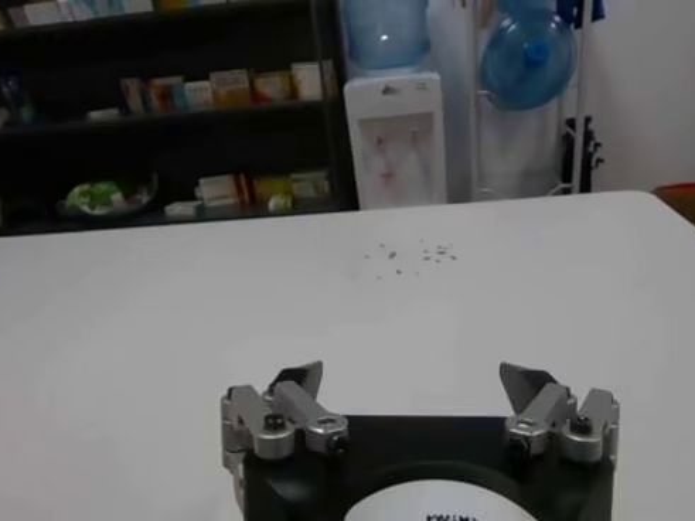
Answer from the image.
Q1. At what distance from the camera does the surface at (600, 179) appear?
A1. around 1.75m

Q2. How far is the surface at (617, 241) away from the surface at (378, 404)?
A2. around 0.33m

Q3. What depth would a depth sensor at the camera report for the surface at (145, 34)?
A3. around 1.80m

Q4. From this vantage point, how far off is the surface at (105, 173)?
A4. around 2.06m

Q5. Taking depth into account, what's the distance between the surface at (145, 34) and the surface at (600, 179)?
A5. around 1.81m

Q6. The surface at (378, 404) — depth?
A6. around 0.32m

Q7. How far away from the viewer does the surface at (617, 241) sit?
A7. around 0.48m

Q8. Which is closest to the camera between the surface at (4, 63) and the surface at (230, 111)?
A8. the surface at (230, 111)

